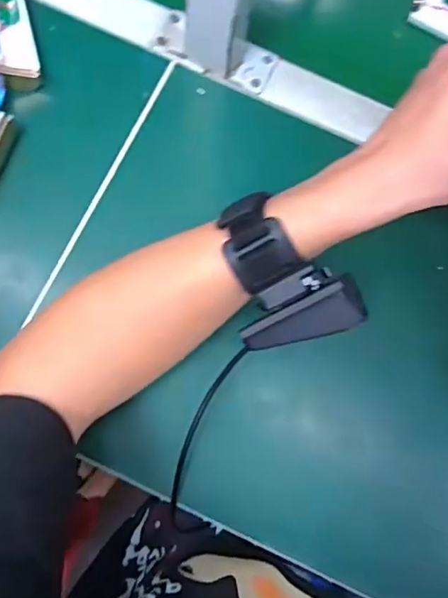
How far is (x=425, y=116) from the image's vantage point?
0.257 meters

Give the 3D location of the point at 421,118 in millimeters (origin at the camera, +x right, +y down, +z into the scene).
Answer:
(98, -91, 258)

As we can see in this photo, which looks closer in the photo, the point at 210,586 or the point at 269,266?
the point at 269,266

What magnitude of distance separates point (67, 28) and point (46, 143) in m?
0.097

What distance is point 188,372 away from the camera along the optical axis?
0.345m

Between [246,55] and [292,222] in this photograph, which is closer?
[292,222]

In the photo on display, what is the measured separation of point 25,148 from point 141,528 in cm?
33.0

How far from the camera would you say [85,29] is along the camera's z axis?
0.417 meters

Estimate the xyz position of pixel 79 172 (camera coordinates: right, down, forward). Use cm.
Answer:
(-11.6, -10.5, 42.5)

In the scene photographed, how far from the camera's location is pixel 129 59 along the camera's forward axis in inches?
16.58

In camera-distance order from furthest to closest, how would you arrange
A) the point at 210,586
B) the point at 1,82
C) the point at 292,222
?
the point at 1,82 > the point at 210,586 > the point at 292,222

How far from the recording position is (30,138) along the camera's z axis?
40.7 centimetres

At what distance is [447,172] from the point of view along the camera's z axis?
261 millimetres

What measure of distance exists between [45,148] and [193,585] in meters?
0.317

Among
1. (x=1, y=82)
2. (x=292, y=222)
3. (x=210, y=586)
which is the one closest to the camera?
(x=292, y=222)

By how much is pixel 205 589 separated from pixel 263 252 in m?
0.200

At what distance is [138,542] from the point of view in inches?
18.89

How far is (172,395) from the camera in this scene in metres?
0.349

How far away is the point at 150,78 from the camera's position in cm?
42.2

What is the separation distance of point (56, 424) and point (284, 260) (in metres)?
0.148

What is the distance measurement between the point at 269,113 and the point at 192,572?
327mm

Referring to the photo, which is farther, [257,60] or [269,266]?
[257,60]

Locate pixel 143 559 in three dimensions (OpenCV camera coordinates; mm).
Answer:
(-65, 207, 470)
